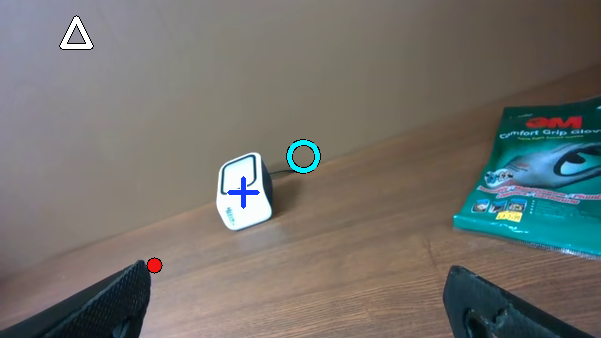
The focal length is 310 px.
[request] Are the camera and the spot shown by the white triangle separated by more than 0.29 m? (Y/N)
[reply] Y
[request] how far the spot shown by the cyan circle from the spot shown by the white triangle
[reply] 0.477 m
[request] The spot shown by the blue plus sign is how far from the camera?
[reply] 0.516 m
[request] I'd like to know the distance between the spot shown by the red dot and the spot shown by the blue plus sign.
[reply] 0.218 m
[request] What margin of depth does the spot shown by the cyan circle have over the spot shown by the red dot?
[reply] 0.093 m
